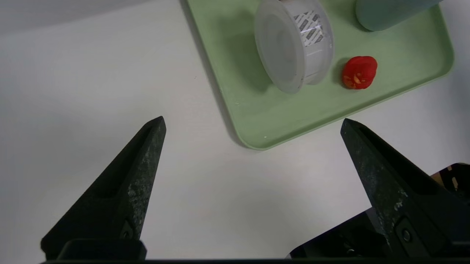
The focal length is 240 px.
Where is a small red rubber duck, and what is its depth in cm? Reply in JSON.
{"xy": [360, 70], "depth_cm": 30.9}
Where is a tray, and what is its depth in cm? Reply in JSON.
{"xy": [274, 116], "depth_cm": 31.9}
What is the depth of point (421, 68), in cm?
37.5
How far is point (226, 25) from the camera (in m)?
0.309
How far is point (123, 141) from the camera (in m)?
0.279
